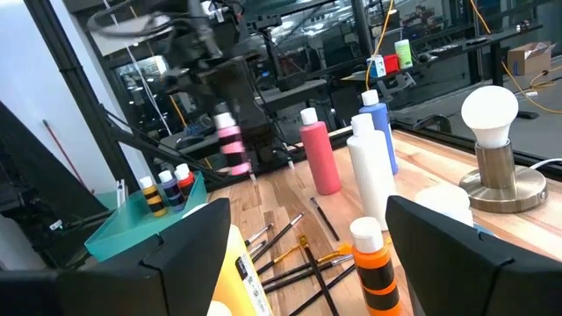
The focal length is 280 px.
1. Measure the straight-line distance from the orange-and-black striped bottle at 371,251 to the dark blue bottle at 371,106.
approx. 331 mm
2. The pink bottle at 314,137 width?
approx. 46 mm
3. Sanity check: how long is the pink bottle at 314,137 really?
approx. 165 mm
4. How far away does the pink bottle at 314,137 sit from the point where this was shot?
approx. 515 mm
